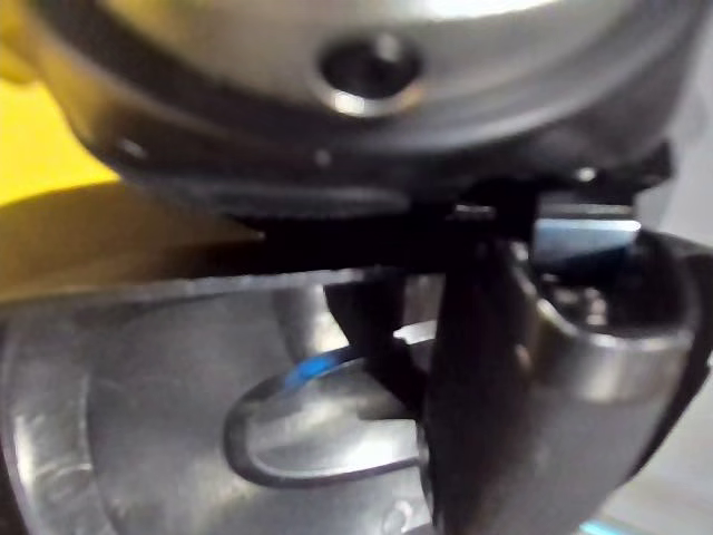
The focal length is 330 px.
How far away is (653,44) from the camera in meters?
0.080

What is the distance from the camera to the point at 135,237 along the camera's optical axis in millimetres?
64

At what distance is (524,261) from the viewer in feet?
0.160

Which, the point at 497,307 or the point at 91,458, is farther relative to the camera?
the point at 91,458

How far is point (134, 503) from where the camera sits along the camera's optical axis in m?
0.095

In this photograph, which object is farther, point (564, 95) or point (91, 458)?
point (91, 458)

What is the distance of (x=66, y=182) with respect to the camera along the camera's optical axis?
0.084m

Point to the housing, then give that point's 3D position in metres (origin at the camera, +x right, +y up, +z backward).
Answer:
(134, 391), at (-0.066, -0.030, -0.093)

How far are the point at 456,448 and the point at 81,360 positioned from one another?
8.6cm

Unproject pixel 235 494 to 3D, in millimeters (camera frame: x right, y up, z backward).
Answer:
(-43, -66, -106)

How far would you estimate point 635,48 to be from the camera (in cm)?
7.4

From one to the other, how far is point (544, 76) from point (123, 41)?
6.4 centimetres

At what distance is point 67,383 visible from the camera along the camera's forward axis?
0.072 metres

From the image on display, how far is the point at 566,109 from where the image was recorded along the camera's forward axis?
2.47 inches

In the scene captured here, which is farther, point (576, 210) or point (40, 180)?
point (40, 180)

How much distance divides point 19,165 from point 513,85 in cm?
11.5

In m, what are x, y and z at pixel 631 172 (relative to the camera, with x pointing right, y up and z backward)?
(0.071, 0.031, -0.090)

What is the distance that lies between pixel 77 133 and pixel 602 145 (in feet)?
0.336
